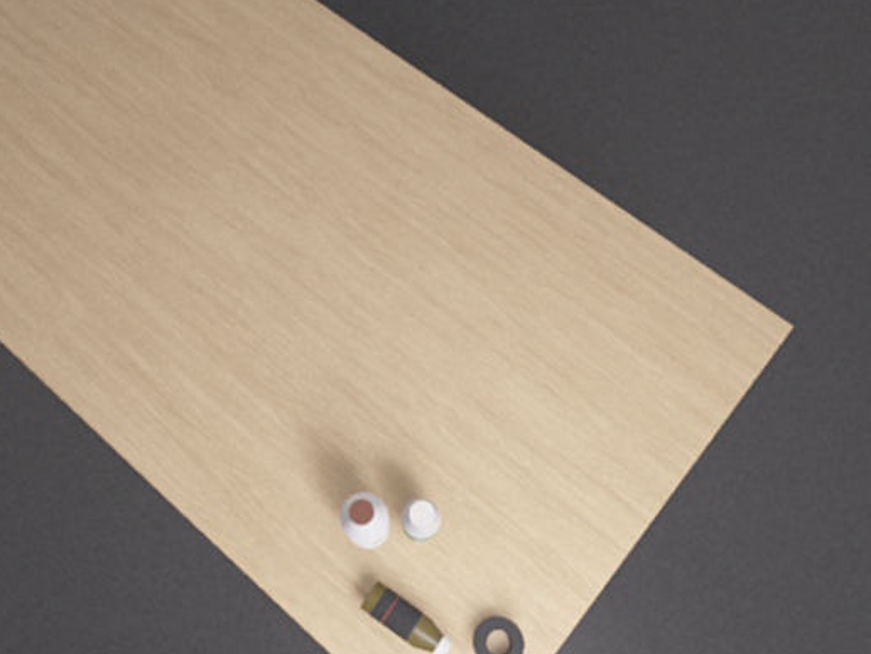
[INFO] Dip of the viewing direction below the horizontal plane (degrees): 67
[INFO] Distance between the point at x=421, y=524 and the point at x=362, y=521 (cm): 7
